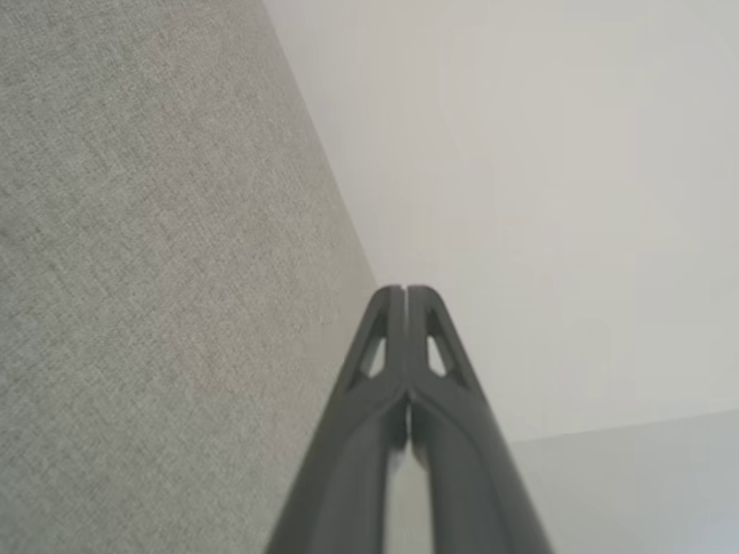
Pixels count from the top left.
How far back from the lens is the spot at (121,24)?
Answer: Roughly 21.0 cm.
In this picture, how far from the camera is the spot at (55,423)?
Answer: Roughly 16.7 cm.
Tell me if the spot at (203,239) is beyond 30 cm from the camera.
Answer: No.
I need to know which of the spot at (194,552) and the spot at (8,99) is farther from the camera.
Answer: The spot at (194,552).
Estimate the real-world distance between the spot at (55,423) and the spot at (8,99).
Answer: Roughly 9.5 cm.
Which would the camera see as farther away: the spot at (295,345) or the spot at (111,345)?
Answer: The spot at (295,345).
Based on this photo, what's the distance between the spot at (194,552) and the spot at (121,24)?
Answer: Roughly 19.7 cm.
